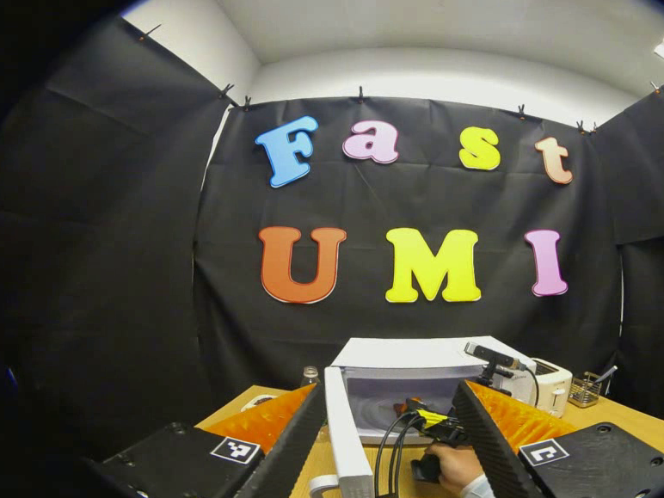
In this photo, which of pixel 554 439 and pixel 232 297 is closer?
pixel 554 439

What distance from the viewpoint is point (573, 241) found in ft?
2.505

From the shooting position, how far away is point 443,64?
112.8 cm

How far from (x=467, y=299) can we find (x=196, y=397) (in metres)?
1.038

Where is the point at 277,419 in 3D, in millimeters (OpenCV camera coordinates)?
(-30, 84, 100)

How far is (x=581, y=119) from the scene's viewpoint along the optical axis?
0.893 meters

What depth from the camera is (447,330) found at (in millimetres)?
810

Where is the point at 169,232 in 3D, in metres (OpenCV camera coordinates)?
(-0.553, -0.069, 0.808)

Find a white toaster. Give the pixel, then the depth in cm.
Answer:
[551,384], 38.2 cm

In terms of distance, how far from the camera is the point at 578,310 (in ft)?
2.275

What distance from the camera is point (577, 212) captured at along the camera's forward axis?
76.9 centimetres

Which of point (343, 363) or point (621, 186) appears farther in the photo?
point (621, 186)

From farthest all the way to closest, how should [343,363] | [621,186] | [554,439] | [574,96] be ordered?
[574,96]
[621,186]
[343,363]
[554,439]

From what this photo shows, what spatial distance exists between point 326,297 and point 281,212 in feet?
1.219

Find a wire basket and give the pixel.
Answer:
[587, 389]

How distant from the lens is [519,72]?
1.051 metres

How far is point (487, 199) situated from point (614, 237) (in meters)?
0.653

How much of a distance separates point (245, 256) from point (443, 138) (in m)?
0.922

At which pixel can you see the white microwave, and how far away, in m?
(412,353), 0.544 m

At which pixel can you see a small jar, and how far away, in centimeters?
(310, 374), 50.1 centimeters

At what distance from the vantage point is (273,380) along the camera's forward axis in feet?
2.739
